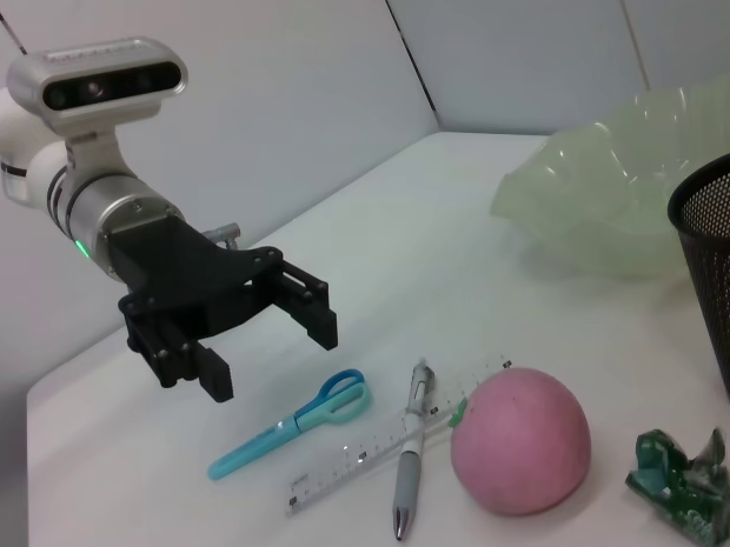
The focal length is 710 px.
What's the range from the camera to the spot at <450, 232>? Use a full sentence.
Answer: Seen from the camera, the spot at <450, 232> lies at a depth of 25.9 inches.
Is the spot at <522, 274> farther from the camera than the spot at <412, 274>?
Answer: No.
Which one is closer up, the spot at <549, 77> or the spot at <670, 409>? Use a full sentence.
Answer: Of the spot at <549, 77> and the spot at <670, 409>, the lower depth value goes to the spot at <670, 409>.
